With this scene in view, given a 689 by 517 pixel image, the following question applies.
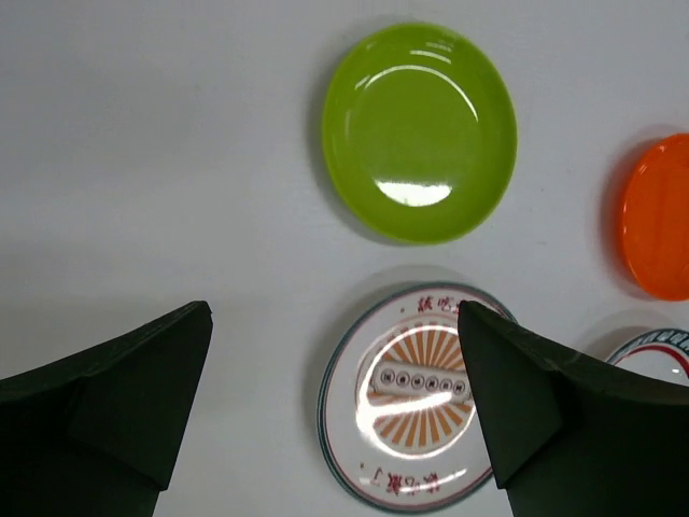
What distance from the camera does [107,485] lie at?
87 mm

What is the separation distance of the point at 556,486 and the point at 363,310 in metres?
0.23

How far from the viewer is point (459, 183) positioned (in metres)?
0.32

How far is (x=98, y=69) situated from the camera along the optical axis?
9.53 inches

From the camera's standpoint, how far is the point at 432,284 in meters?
0.31

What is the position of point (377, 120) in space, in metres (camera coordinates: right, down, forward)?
(0.021, -0.100, 0.292)

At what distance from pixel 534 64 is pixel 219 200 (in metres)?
0.27

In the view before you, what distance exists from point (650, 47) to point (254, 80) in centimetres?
34.6

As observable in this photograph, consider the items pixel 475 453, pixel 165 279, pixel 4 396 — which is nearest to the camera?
pixel 4 396

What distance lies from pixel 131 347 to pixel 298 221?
0.633 ft

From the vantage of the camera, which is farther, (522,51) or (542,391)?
(522,51)

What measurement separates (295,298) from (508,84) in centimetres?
23.2

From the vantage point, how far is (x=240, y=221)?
0.27m

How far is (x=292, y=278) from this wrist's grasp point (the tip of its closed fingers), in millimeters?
142

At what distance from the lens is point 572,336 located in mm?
368

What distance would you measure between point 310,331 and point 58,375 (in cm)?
21.6

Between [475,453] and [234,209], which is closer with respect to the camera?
[234,209]

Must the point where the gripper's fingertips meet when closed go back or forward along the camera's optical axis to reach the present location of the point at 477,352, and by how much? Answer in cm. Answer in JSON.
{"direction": "back", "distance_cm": 2.1}

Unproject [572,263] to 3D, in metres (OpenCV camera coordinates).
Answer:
(0.193, -0.001, 0.360)

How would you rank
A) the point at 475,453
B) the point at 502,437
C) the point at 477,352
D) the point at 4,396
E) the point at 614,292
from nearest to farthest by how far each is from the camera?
the point at 4,396 < the point at 502,437 < the point at 477,352 < the point at 475,453 < the point at 614,292

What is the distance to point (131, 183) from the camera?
0.830 ft

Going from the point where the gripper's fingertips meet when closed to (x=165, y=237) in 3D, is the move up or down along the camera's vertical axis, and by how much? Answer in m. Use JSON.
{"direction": "up", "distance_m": 0.033}

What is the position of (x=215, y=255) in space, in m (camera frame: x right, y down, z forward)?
(-0.085, -0.006, 0.271)

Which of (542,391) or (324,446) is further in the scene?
(324,446)

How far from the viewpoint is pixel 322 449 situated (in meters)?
0.29

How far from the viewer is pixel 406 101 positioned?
11.70 inches

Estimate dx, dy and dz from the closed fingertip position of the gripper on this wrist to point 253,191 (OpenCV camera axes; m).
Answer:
(-0.056, -0.064, 0.125)
